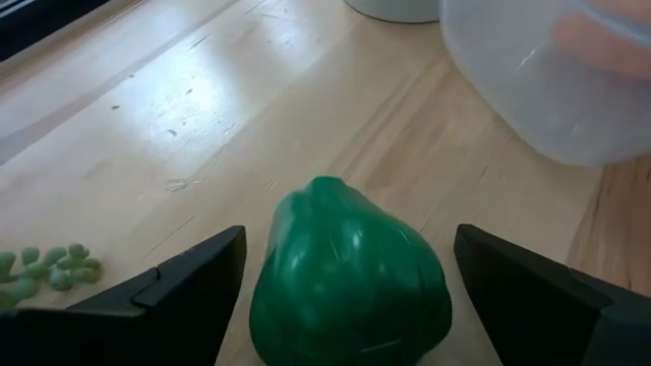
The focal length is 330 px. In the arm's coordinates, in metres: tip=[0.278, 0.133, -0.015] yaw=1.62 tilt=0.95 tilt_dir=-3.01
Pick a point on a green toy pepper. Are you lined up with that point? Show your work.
Green toy pepper: at (349, 275)
Going straight down, the gripper lands at: (357, 243)
Offset right in the picture ≈ -0.001 m
Offset up in the picture ≈ -0.022 m
Picture right, in the arm's axes = (cos(yaw), sin(yaw)) = (cos(1.62), sin(1.62)) = (-0.049, 0.999)
Picture up, in the arm's axes = (-sin(yaw), cos(yaw)) = (-0.999, -0.049)
Move = offset right * picture right + offset up * picture up = -0.001 * (-0.049, 0.999) + (-0.022) * (-0.999, -0.049) = (0.022, 0.000) m
New position = tip + move = (0.278, 0.133) + (0.022, 0.000) = (0.300, 0.133) m
Distance to move = sqrt(0.022^2 + 0.000^2) = 0.022 m
Lined up (within 0.02 m)? 0.022 >= 0.02, so no
